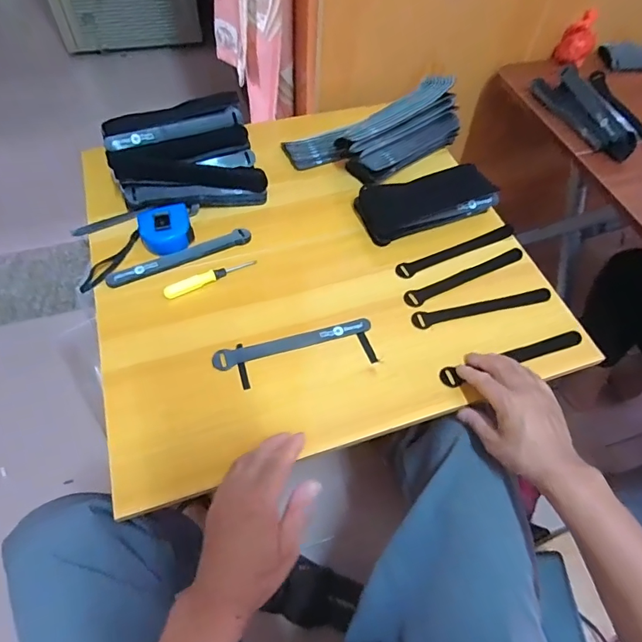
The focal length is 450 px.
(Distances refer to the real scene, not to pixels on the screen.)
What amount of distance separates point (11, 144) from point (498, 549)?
2141mm

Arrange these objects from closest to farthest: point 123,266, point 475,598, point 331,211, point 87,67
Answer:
point 475,598 < point 123,266 < point 331,211 < point 87,67

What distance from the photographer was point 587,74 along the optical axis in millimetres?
861

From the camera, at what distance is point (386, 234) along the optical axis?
0.654m

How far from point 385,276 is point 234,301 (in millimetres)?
211

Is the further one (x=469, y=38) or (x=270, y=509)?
(x=469, y=38)

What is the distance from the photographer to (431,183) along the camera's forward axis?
0.662m

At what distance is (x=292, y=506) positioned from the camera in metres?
0.388

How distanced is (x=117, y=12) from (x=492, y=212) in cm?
165.8

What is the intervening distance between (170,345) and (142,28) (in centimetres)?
167.9

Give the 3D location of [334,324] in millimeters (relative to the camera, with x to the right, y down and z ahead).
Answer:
(17, 5, 572)

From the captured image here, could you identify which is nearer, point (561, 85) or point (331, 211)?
point (331, 211)

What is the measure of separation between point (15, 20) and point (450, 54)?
70.29 inches

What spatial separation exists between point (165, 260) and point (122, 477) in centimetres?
29.1

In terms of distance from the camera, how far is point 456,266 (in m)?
0.637

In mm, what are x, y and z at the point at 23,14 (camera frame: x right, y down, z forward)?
(-1152, -1188, 1728)

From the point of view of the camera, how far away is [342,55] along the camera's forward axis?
795 millimetres

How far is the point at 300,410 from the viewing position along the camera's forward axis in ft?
1.719

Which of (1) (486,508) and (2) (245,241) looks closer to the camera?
(1) (486,508)

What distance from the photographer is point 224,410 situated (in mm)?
509

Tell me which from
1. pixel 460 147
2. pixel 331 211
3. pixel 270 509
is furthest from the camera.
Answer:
pixel 460 147

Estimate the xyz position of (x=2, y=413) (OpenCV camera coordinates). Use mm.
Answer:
(-662, 192, 927)

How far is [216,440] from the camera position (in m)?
0.494
